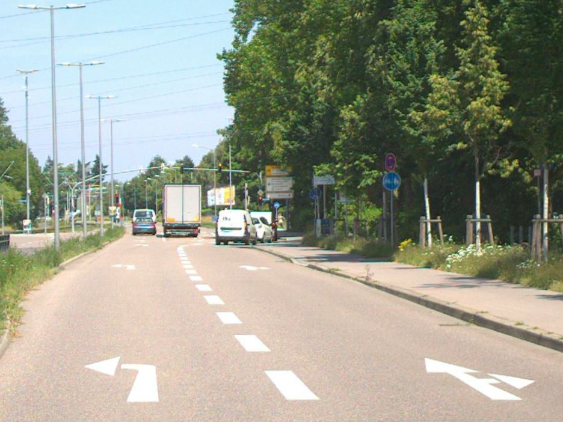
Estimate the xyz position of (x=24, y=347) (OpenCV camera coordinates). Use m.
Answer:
(-2.84, 1.50, 22.69)

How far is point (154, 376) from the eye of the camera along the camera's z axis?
61.4 feet

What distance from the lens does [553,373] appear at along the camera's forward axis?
1969 cm

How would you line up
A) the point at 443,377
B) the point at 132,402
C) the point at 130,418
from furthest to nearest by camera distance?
the point at 443,377 → the point at 132,402 → the point at 130,418

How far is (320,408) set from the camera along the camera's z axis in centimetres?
1586

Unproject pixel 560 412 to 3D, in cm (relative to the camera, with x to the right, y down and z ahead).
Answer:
(211, 151, 1570)

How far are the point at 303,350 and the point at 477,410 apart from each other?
23.3 ft

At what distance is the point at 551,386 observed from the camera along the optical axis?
59.4 ft

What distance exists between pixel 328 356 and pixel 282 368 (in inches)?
74.5

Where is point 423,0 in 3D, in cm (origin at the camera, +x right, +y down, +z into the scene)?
(410, -607, 6021)

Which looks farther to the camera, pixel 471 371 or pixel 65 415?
pixel 471 371

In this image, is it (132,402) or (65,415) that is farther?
(132,402)

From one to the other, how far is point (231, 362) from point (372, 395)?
145 inches

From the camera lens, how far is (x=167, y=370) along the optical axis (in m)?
19.5

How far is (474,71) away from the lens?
60.0m

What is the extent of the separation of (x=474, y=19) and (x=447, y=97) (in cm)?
250

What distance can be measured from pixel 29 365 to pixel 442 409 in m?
5.52

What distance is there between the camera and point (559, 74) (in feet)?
135

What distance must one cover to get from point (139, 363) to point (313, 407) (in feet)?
15.7

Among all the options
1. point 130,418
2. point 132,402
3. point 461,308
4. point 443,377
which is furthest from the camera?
point 461,308

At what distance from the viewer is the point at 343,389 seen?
17.5 meters

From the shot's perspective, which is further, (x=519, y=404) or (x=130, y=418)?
(x=519, y=404)

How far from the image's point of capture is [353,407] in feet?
52.2
